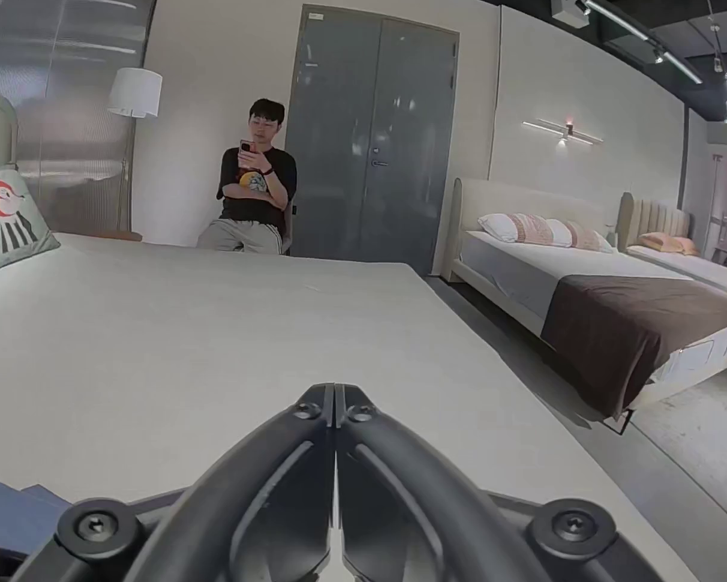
Give the depth of pixel (192, 144) relative to the camera. Give it in m. Leave out the unit. 2.41
Tell which is farther away: pixel (627, 149) or pixel (460, 81). pixel (627, 149)
Report the depth value at pixel (611, 119). Give it in m. Leave out the unit. 2.94
